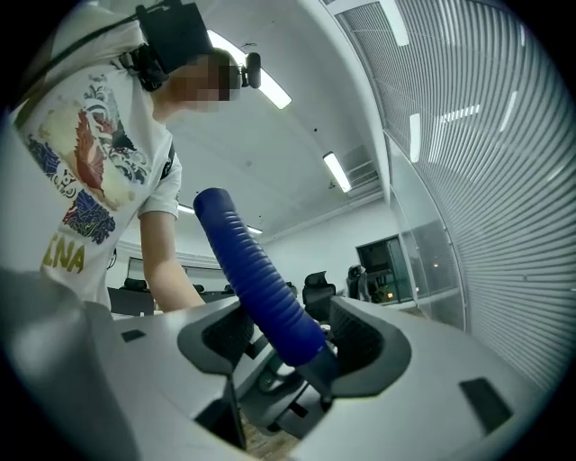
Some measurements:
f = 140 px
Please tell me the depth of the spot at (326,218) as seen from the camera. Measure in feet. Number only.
14.2
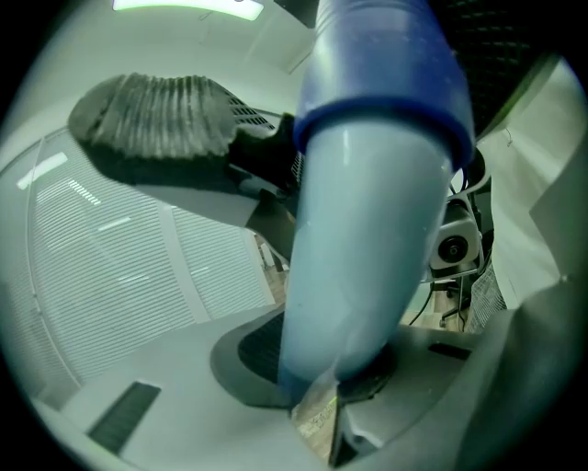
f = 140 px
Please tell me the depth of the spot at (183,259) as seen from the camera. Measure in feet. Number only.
2.3
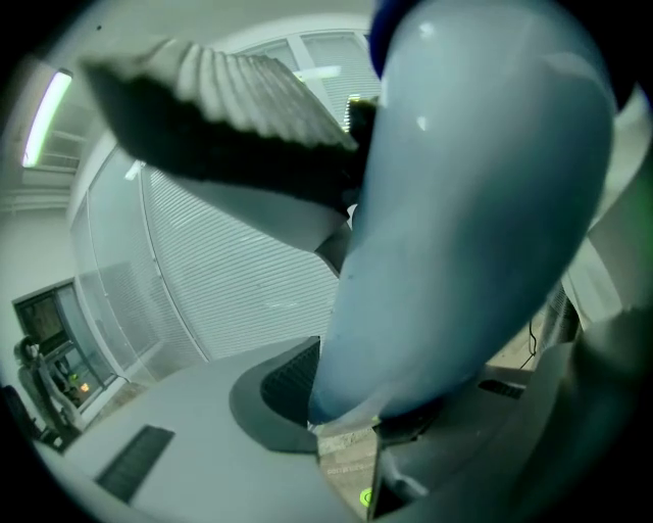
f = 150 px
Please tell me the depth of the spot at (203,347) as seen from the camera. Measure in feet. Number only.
2.8
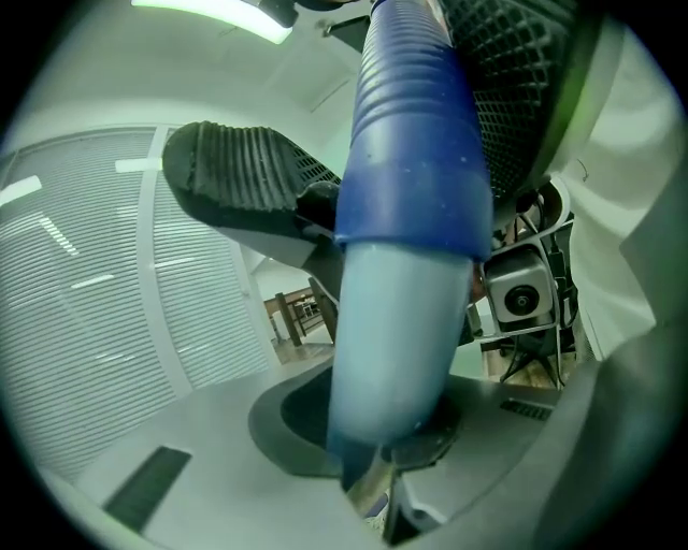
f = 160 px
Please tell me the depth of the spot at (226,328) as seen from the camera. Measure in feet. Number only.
2.3
